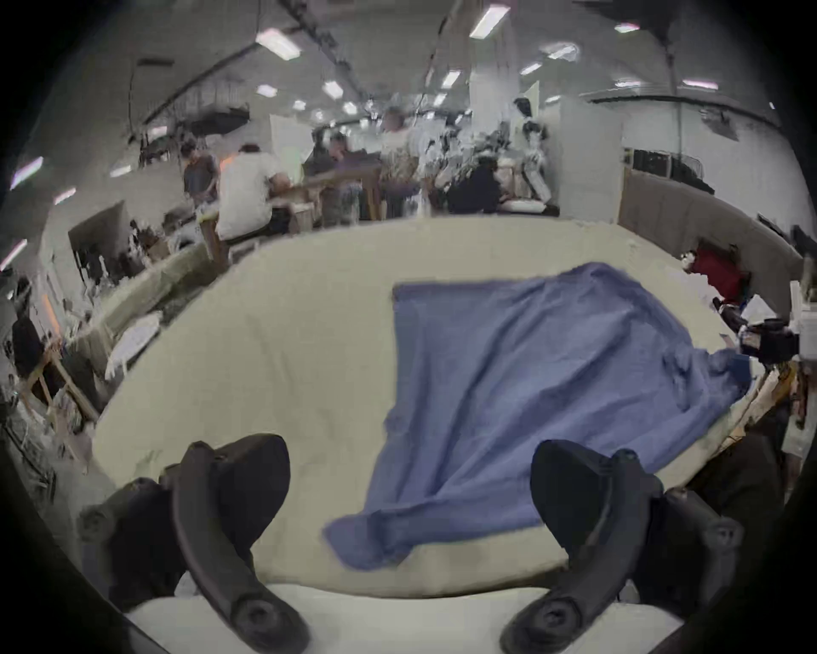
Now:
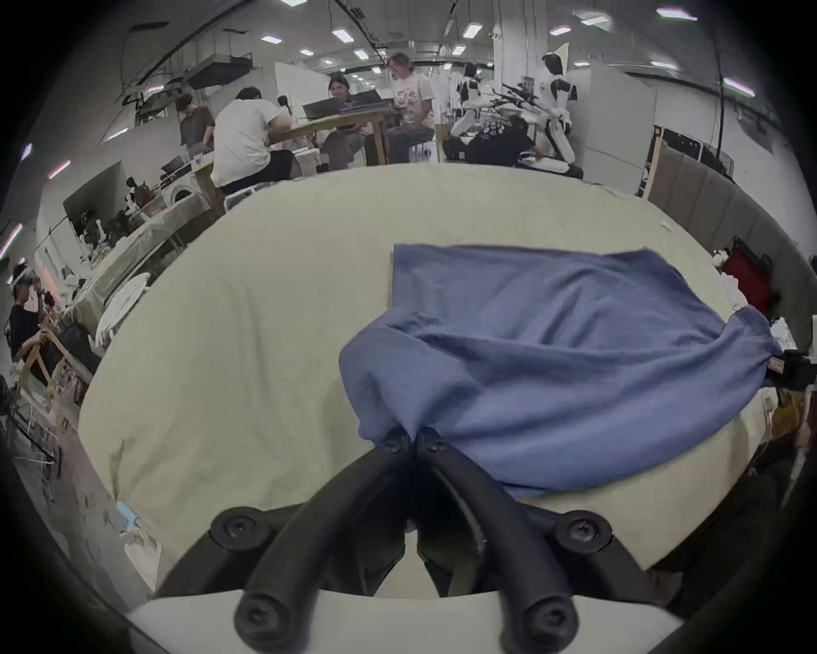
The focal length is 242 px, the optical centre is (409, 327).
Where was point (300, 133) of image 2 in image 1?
[298, 190]
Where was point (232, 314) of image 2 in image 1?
[265, 349]
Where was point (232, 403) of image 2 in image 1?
[275, 415]
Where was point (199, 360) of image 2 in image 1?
[238, 385]
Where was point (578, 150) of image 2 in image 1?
[554, 185]
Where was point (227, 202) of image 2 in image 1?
[232, 254]
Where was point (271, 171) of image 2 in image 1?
[272, 226]
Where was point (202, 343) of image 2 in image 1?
[239, 372]
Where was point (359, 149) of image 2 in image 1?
[352, 204]
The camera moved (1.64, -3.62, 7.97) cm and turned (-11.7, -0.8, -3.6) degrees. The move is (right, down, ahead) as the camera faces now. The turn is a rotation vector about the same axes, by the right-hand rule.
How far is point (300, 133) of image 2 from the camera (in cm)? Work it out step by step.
Match in image 1: (298, 190)
Lens distortion: too large to triangulate
Depth ~ 119.7 cm
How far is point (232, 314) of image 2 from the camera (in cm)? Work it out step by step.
Match in image 1: (265, 349)
Lens distortion: too large to triangulate
Depth ~ 29.7 cm
